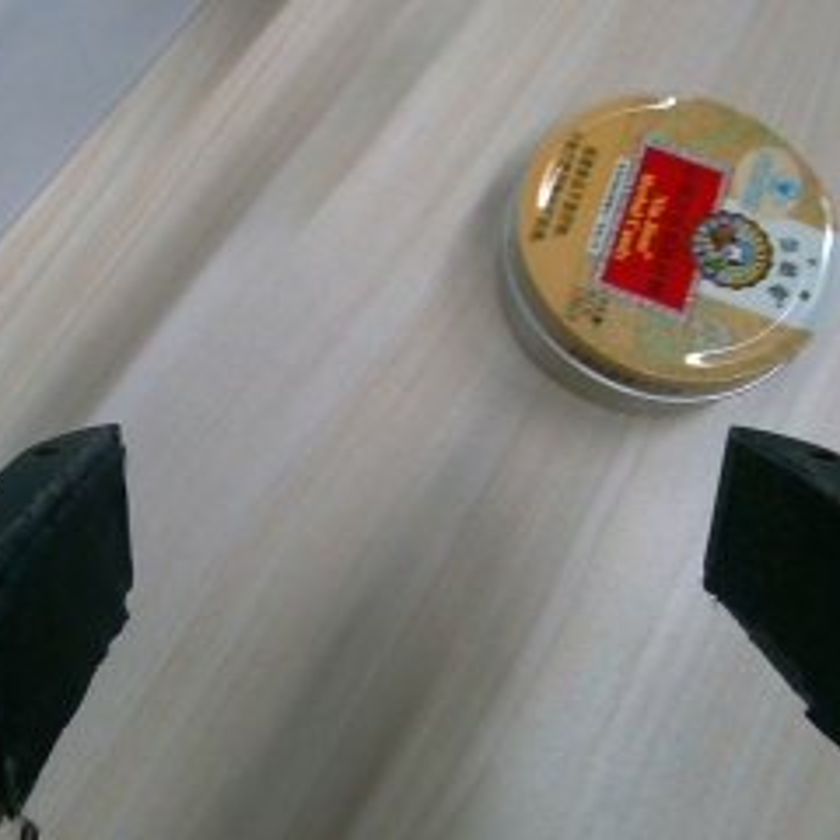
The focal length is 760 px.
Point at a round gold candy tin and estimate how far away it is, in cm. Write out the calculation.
Location: (670, 239)
Edges: (505, 250), (834, 250)
Size in pixels = 834 - 505 = 329 px
Actual size ≈ 7.0 cm
Depth = focal length · actual size / size in pixels = 760 · 7.0 / 329 = 16.2 cm
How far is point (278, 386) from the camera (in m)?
0.174
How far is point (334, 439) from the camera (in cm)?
17.1
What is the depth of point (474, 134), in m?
0.195
